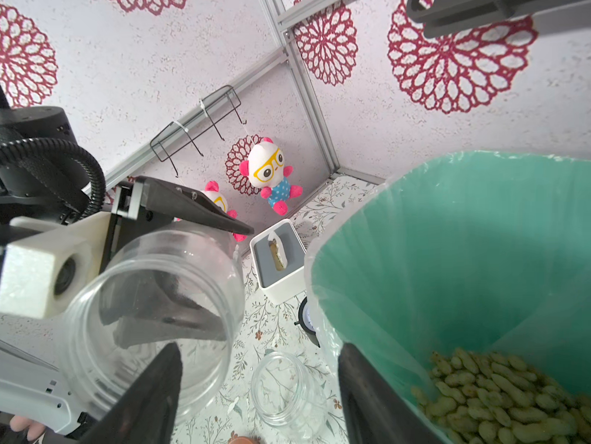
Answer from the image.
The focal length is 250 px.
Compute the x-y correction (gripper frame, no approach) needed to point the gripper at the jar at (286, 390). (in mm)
Right: 43mm; down: 350mm

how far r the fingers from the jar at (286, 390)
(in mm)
402mm

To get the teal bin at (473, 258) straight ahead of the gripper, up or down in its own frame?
Down

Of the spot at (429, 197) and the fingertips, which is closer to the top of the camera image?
The spot at (429, 197)

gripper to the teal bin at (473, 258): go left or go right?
Right

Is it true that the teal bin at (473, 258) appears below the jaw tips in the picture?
No

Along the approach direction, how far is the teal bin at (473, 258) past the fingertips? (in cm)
16.3cm

